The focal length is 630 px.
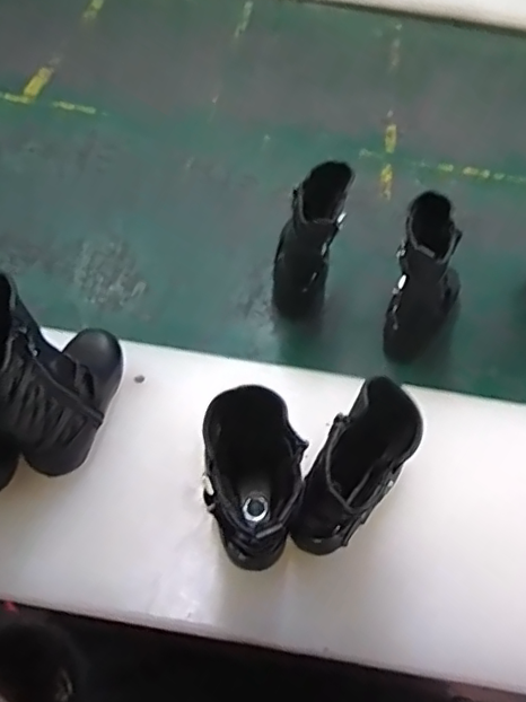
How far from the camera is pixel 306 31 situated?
1.10 metres

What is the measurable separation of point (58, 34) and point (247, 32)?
33.4 centimetres

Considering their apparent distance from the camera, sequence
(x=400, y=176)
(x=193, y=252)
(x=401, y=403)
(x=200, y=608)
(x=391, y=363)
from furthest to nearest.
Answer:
(x=400, y=176), (x=193, y=252), (x=391, y=363), (x=200, y=608), (x=401, y=403)

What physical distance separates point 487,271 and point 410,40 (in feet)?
1.86

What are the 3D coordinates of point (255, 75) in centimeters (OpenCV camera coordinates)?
(-1.1, -45.2, 102.3)

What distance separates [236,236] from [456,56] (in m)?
0.61

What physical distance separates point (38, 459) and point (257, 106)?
2.245 ft

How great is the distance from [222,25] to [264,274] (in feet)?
1.95

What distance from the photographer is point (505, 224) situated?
0.80m

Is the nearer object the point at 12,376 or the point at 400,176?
the point at 12,376

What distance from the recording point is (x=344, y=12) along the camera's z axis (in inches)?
44.55

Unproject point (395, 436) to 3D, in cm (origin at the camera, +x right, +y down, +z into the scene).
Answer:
(8.1, 5.2, 38.0)

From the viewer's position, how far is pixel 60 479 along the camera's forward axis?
1.729ft

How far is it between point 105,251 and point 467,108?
65.4 centimetres

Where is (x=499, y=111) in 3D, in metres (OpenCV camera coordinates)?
(0.396, -0.401, 1.026)

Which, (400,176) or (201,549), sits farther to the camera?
(400,176)

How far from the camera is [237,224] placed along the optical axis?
0.80 metres

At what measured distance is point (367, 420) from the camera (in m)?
0.38

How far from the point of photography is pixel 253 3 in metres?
1.14

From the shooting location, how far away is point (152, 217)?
2.669 feet

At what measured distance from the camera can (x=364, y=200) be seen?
2.713 feet

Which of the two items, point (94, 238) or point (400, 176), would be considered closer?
point (94, 238)

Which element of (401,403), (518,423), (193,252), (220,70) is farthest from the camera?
(220,70)
